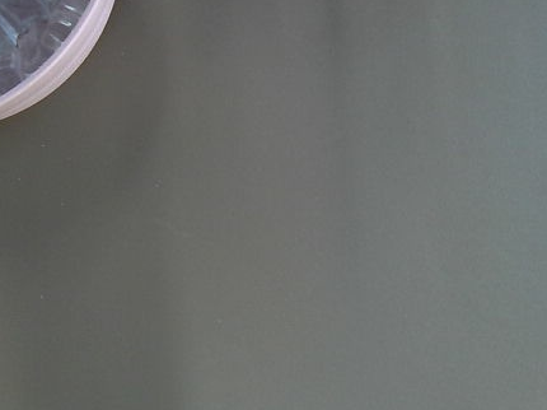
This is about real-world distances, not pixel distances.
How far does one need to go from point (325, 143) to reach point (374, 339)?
11.6 centimetres

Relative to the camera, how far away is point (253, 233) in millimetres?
342

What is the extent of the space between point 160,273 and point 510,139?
21.6 cm

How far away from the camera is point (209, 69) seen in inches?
13.60

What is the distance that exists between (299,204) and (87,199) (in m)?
0.12

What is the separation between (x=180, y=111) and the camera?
0.34m

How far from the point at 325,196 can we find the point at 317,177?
12 millimetres

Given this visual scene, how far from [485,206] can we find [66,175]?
9.60 inches

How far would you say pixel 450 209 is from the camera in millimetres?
347

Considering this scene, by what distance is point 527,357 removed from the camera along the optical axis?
0.34 metres

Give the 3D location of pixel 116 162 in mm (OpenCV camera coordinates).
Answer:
(-93, -25, 341)

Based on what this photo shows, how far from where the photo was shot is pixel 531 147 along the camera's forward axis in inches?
13.80

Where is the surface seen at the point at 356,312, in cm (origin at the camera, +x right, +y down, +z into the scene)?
(4.7, 6.2, 34.3)

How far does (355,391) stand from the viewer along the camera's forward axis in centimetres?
34.1

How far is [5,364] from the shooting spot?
33.4 cm

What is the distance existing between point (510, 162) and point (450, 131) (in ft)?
0.12

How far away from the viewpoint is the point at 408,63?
1.149ft

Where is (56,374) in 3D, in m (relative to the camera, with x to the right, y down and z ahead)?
(-0.126, 0.099, 0.335)
